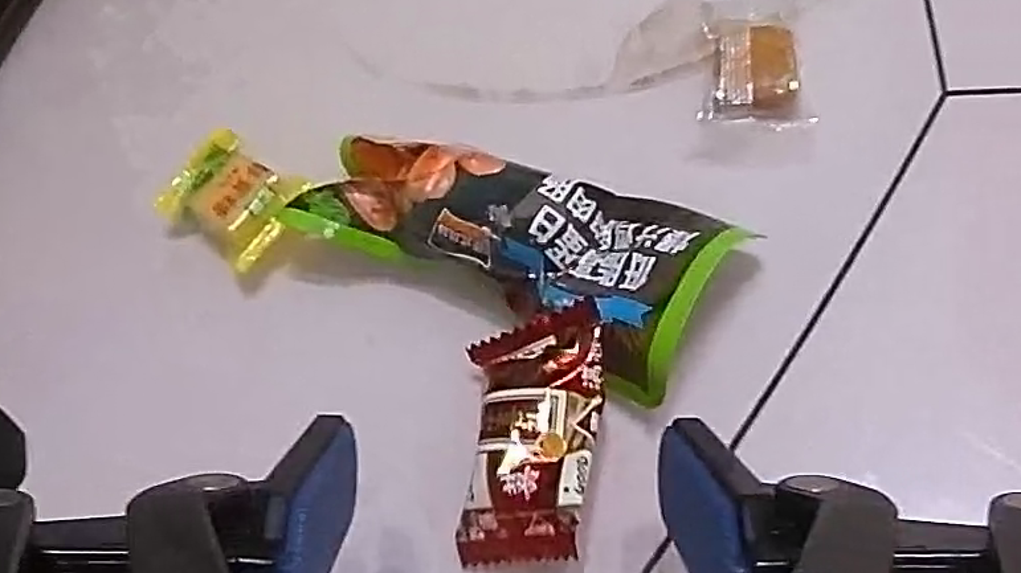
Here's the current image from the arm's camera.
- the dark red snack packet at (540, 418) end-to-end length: 5.2 cm.
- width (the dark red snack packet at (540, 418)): 2.4 cm.
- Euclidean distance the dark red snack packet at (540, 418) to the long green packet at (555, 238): 4.0 cm.
